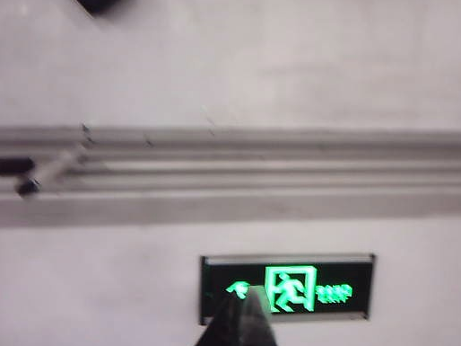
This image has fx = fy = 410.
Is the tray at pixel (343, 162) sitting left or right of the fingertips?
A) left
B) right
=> B) right
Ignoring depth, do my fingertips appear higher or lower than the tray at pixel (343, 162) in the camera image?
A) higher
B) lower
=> B) lower
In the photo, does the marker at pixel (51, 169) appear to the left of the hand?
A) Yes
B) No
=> A) Yes
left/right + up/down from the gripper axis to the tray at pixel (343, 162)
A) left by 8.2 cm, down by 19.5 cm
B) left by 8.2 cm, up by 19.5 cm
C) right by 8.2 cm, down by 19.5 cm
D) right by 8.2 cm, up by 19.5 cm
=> C) right by 8.2 cm, down by 19.5 cm
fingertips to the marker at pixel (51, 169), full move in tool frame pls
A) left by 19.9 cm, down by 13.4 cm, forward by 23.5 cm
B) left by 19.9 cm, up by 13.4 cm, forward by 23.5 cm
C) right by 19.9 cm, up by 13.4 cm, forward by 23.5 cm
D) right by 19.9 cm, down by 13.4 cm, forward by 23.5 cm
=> A) left by 19.9 cm, down by 13.4 cm, forward by 23.5 cm
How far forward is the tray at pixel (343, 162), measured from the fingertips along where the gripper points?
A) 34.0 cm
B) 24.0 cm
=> A) 34.0 cm
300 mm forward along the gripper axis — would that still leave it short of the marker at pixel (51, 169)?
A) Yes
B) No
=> B) No
